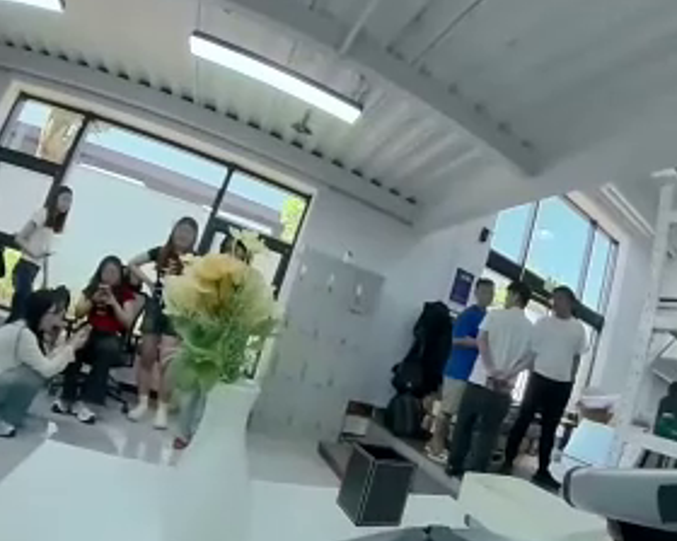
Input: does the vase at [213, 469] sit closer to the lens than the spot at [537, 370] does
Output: yes
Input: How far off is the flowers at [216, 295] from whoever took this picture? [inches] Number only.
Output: 16.1
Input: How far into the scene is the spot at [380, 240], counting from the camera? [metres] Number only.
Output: 4.344
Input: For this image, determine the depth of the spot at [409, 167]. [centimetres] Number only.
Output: 370.7
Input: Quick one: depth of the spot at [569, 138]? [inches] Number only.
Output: 92.0
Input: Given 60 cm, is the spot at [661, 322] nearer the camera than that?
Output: no
